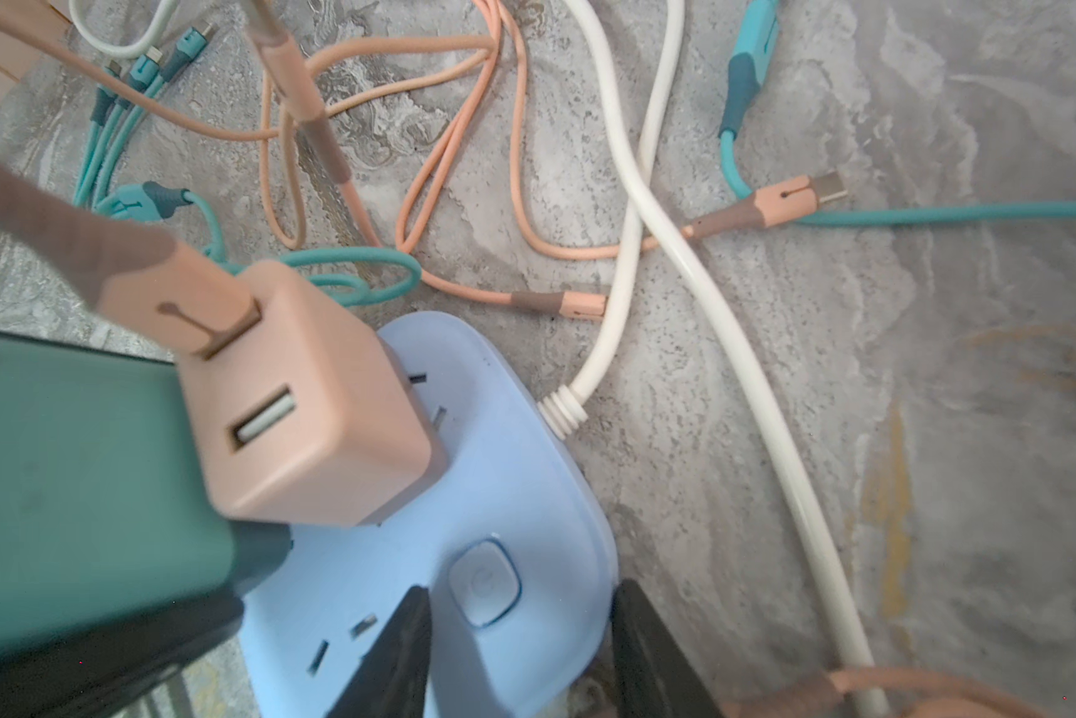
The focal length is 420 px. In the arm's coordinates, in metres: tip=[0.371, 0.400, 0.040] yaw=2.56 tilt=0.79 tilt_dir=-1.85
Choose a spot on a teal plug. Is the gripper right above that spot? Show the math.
Teal plug: at (760, 24)
Spot straight below the gripper: (506, 607)
Offset right in the picture ≈ 0.077 m
Offset up in the picture ≈ 0.149 m
Picture right, in the arm's axes = (cos(yaw), sin(yaw)) = (cos(2.56), sin(2.56)) = (-0.836, 0.549)
Picture up, in the arm's axes = (-sin(yaw), cos(yaw)) = (-0.549, -0.836)
Move = offset right × picture right + offset up × picture up = 0.077 × (-0.836, 0.549) + 0.149 × (-0.549, -0.836) = (-0.146, -0.082) m
Goal = tip + move = (0.371, 0.400) + (-0.146, -0.082) = (0.225, 0.318) m
Length of the move = √((-0.146)² + (-0.082)²) = 0.167 m
Lined up (within 0.02 m)? 0.167 ≥ 0.02, so no
